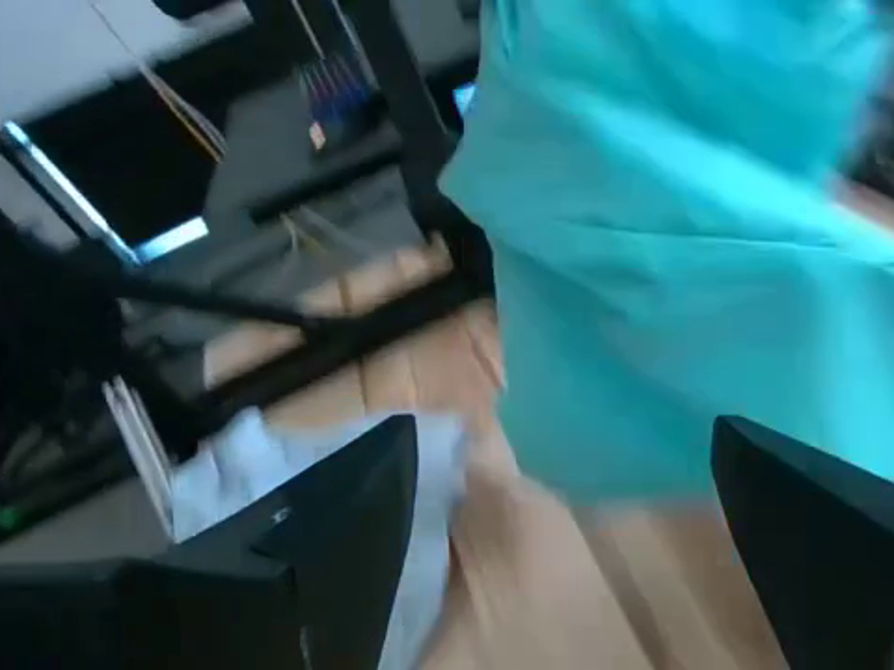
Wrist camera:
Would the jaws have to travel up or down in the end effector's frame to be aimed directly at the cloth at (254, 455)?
Down

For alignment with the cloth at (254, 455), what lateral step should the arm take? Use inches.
Left: 8.5 in

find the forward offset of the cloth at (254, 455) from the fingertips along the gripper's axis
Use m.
Approx. 0.312 m

